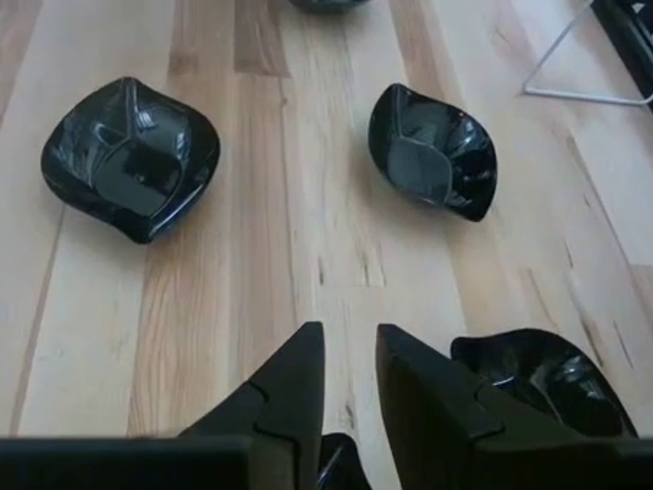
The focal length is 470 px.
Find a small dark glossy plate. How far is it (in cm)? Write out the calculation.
Position in the image: (130, 152)
Edges: (63, 118), (200, 195)
Apparent span = sqrt((200 - 63)**2 + (195 - 118)**2) = 157 px
Real span ~ 8.3 cm
Distance = focal length * real span / apparent span = 470 * 8.3 / 157 = 24.8 cm
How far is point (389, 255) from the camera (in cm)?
27.8
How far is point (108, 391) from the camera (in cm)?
21.2
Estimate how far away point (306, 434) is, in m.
0.065
